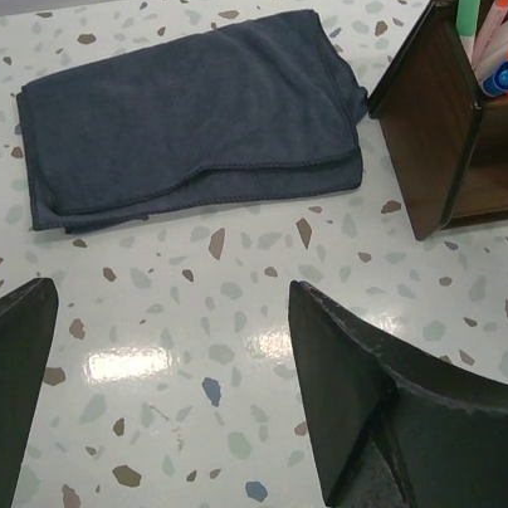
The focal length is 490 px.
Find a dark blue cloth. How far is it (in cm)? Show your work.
Position in the image: (238, 112)
Opposite edges: (25, 146), (364, 93)
Span in pixels = √((364 - 25)² + (146 - 93)²) = 343 px
True span ≈ 31.3 cm
Depth = focal length × true span / span in pixels = 490 × 31.3 / 343 = 44.7 cm
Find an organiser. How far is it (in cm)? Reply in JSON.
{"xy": [459, 165], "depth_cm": 32.7}
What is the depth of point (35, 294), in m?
0.129
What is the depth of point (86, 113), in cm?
45.3
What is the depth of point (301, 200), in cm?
42.5
